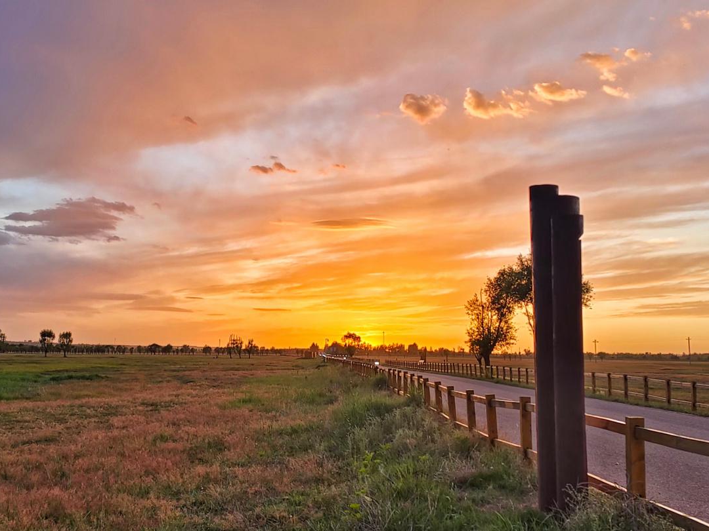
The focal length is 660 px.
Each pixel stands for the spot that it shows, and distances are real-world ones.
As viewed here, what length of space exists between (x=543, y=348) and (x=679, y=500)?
3.10 metres

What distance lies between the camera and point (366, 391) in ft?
83.7

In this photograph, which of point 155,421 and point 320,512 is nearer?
point 320,512

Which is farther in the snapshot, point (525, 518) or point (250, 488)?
point (250, 488)

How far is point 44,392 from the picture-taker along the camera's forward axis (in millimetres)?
39412

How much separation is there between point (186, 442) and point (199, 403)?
1279cm

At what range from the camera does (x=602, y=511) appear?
6527 millimetres

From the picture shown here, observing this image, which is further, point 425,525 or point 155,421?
point 155,421

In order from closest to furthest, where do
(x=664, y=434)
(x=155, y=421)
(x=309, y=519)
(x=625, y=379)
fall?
(x=664, y=434), (x=309, y=519), (x=155, y=421), (x=625, y=379)

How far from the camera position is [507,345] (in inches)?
2606

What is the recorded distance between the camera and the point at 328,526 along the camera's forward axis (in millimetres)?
8184

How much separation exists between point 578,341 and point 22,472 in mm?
11334

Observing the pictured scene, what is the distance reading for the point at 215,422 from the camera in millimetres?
20692

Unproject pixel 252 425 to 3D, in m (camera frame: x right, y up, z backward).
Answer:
(-3.06, -4.79, -19.30)

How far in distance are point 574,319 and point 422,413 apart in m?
8.72

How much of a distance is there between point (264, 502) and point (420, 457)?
100 inches

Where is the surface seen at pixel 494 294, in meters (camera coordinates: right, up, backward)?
(13.21, -2.81, -65.48)

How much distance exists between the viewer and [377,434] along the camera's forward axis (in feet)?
46.1

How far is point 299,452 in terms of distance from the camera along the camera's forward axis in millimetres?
14370

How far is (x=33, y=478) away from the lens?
40.1 ft

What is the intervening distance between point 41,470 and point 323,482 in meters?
6.50

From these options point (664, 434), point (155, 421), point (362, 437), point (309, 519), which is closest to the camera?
point (664, 434)

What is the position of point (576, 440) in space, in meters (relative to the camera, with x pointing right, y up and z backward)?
(2.26, -1.82, -7.11)
